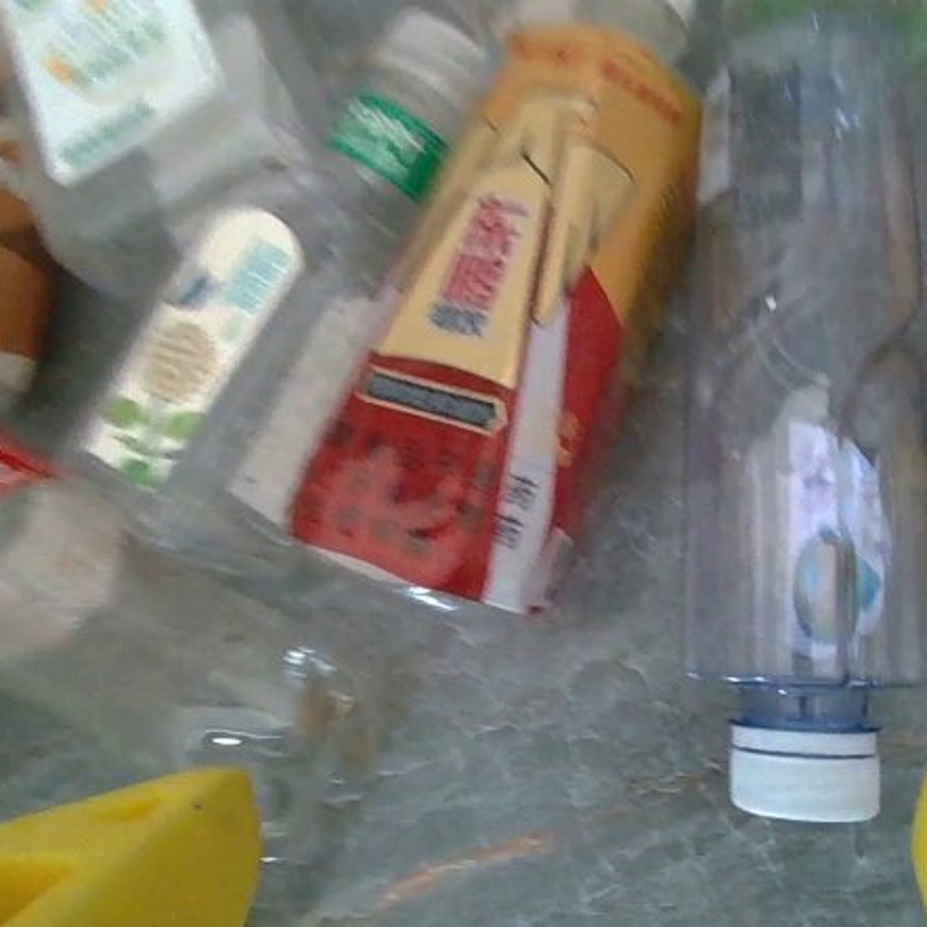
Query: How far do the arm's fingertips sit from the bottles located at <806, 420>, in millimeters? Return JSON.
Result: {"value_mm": 107}
